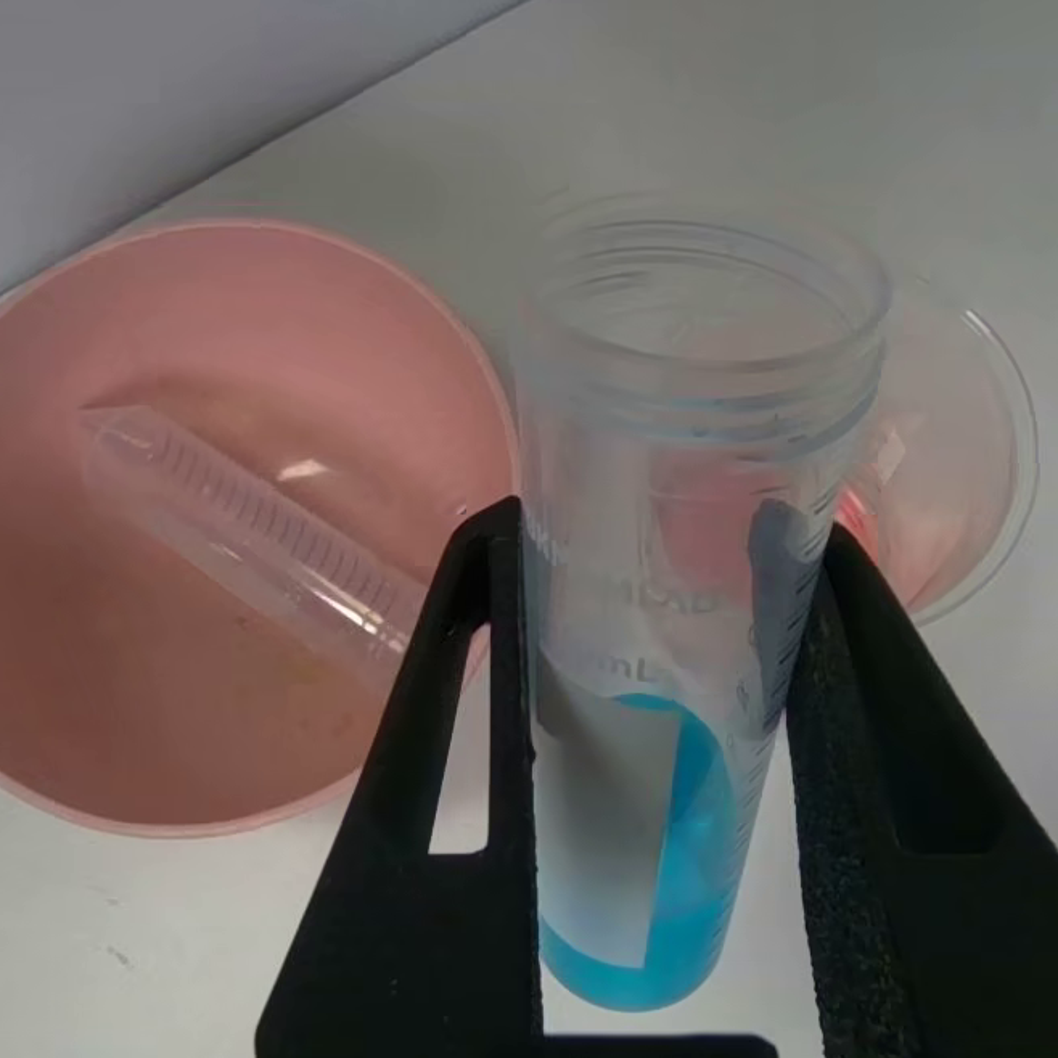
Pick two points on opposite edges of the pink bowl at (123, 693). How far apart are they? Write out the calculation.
Physical size ~ 14.7 cm
Edges: (24, 796), (334, 236)
Size in the image = sqrt((334 - 24)**2 + (796 - 236)**2) = 640 px
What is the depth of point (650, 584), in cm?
9.9
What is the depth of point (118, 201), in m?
0.334
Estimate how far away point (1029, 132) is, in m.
0.338
